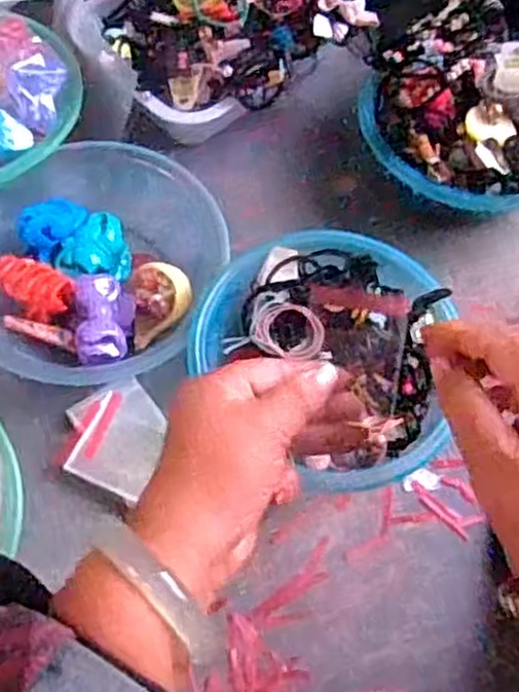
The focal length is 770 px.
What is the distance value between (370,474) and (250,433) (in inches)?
12.32

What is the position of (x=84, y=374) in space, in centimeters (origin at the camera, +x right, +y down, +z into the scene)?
(-15.1, 2.4, 66.8)

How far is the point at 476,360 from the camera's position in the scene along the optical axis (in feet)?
1.178

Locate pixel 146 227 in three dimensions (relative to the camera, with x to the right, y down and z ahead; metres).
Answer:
(-0.113, -0.118, 0.757)

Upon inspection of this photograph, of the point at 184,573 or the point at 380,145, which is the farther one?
the point at 380,145

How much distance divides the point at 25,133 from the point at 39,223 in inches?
3.69

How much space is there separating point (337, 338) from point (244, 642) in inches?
12.85

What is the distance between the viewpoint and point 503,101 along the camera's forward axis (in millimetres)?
719

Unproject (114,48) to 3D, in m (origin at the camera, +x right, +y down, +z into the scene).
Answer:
(-0.143, -0.293, 0.732)

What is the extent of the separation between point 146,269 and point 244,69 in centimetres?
22.2

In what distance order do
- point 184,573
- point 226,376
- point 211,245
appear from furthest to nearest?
point 211,245 > point 226,376 > point 184,573

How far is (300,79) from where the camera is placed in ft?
2.587

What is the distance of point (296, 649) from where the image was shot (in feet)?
2.583

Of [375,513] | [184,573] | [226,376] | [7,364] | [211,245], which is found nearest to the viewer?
[184,573]

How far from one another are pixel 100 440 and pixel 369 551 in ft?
1.071

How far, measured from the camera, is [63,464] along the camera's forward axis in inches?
25.58

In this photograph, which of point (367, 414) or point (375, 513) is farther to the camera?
point (375, 513)

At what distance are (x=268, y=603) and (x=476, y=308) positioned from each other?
35.6 centimetres

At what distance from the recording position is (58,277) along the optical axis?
674 millimetres

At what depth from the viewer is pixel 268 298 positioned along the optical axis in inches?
26.60

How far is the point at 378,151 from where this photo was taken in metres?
0.731

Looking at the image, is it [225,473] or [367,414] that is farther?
[367,414]

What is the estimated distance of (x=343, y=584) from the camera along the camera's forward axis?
81.7 cm
